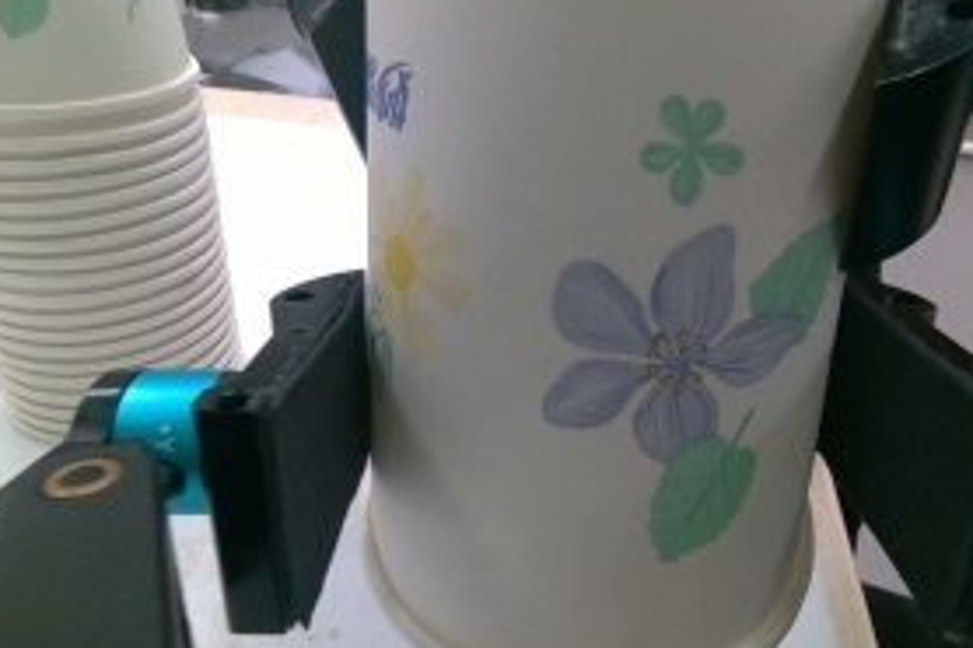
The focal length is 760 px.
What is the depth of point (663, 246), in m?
0.07
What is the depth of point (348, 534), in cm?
20.5
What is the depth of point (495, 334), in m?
0.08
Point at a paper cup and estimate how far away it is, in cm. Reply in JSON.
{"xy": [624, 43], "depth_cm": 6.4}
